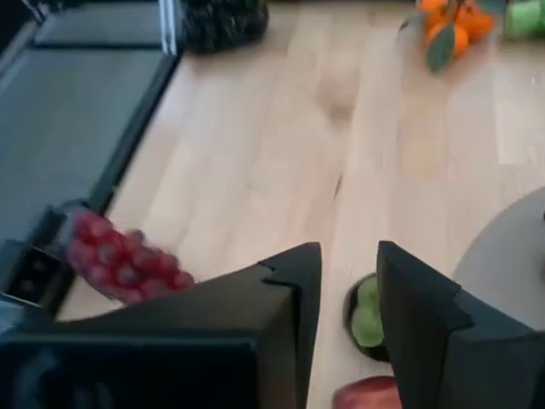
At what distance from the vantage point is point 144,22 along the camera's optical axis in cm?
60.8

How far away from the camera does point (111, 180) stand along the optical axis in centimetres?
41.8

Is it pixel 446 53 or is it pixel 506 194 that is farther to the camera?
pixel 446 53

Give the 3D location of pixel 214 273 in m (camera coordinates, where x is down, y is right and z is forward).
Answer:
(0.062, -0.052, 0.336)

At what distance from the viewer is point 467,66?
15.46 inches

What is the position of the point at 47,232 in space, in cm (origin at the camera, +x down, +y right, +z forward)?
(2.6, -20.8, 35.7)

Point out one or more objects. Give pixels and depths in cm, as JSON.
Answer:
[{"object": "green round fruit", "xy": [367, 312], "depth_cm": 23.7}]

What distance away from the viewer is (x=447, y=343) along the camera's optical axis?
2.27 inches

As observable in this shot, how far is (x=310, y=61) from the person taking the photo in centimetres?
45.2

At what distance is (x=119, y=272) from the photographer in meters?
0.31

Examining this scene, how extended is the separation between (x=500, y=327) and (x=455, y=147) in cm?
33.3

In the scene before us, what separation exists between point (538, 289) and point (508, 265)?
27 millimetres

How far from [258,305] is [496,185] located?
335 millimetres

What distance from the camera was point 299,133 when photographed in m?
0.40

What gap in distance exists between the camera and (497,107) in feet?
1.17

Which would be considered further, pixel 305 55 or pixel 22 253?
pixel 305 55

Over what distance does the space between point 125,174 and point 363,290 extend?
0.986ft

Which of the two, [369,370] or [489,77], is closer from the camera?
[369,370]
